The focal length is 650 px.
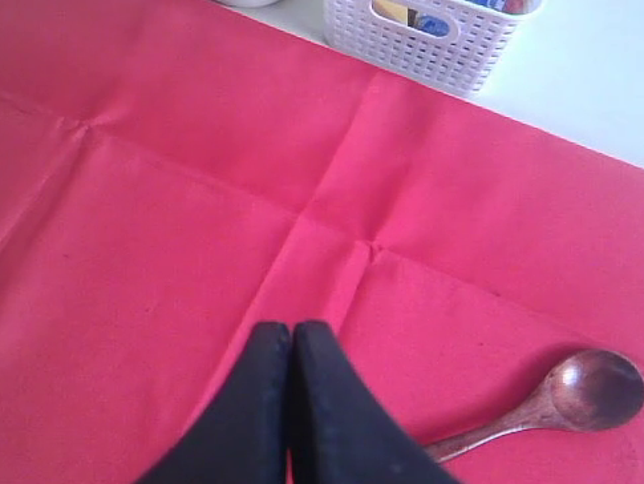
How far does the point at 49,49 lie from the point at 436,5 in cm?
27.2

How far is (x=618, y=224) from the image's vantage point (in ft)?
1.383

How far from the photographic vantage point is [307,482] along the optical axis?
9.2cm

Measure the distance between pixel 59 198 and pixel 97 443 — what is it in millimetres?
152

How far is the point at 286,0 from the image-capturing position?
0.492 m

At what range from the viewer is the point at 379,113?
440 millimetres

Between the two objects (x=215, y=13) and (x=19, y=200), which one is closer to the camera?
(x=19, y=200)

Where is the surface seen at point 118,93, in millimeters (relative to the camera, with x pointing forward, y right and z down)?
(442, -141, -103)

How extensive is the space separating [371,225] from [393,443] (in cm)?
33.4

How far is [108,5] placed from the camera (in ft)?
1.549

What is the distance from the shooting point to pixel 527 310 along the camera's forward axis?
0.395 m

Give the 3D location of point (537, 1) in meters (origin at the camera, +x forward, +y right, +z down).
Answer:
(0.402, 0.132, -0.147)

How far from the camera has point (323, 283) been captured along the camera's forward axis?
394mm

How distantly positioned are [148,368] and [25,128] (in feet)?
0.614

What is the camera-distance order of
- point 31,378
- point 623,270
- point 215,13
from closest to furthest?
point 31,378 < point 623,270 < point 215,13

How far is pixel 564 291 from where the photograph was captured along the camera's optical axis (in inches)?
15.80

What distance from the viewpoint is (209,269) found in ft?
1.292

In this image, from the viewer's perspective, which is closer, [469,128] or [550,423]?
[550,423]

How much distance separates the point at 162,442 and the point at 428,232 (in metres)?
0.196

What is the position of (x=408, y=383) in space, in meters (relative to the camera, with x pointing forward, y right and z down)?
(0.373, 0.047, 0.077)

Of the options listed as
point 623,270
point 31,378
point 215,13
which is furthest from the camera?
point 215,13

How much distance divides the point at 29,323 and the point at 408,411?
0.715 feet

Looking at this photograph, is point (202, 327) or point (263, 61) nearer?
point (202, 327)
